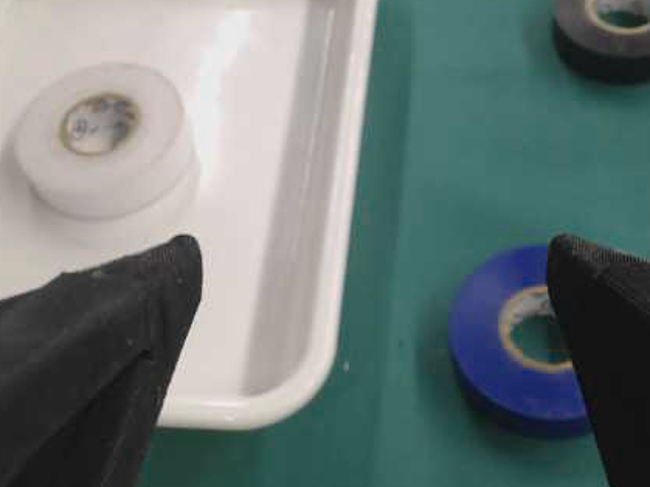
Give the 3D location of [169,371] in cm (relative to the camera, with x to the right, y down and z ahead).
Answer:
(-2.4, 2.0, 15.4)

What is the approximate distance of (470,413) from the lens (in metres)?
0.376

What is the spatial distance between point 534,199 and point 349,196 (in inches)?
3.56

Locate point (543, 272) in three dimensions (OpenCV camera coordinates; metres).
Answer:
(0.086, 0.011, 0.385)

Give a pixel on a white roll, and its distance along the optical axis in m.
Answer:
[103,137], 0.452 m

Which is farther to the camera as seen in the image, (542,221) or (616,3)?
(616,3)

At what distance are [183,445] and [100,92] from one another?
17.4 centimetres

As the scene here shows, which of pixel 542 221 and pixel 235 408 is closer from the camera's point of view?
pixel 235 408

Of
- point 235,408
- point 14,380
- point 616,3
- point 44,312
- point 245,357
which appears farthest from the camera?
point 616,3

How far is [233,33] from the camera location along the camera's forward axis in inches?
19.78

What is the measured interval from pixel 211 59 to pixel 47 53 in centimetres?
8.8

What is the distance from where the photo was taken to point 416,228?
1.394ft

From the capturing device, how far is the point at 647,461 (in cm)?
13.0

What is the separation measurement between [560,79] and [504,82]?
26mm

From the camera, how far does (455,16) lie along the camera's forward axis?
0.493 meters

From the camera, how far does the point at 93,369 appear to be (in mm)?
119

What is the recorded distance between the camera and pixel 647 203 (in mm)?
419

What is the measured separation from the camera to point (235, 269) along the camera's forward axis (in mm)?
423
